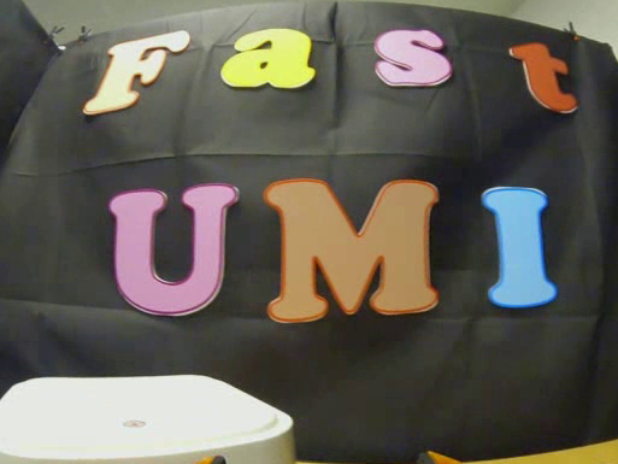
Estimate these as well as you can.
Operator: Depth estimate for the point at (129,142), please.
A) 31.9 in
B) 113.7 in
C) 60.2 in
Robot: A
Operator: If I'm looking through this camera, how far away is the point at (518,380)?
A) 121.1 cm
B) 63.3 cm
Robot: B
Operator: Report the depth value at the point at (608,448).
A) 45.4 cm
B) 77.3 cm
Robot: A
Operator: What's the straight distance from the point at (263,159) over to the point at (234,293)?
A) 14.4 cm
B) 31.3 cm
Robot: B
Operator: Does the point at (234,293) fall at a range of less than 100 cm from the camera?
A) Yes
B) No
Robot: A
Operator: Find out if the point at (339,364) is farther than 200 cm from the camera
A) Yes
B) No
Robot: B
